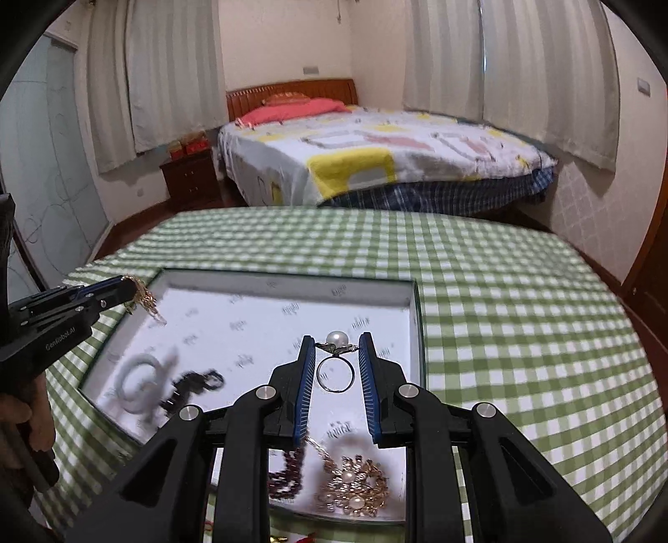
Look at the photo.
Q: How much distance separates the camera from the spot at (x=313, y=290)? Use cm.
A: The depth is 26.8 cm.
Q: Could you estimate how far the spot at (x=200, y=397) is from the camera? Use cm.
A: 18.9 cm.
Q: Please tell me the depth of the spot at (x=167, y=386) as seen from the camera. Use cm.
A: I'd estimate 19.4 cm.
Q: Identify whichever of the spot at (x=207, y=236) and the spot at (x=154, y=429) lies farther from the camera.
A: The spot at (x=207, y=236) lies farther out.
Q: Tell me the distance from the camera to the spot at (x=381, y=174). Use cm.
A: The camera is 55.8 cm from the spot at (x=381, y=174).
Q: The spot at (x=274, y=186) is less than 40 cm from camera, true?
A: Nope.
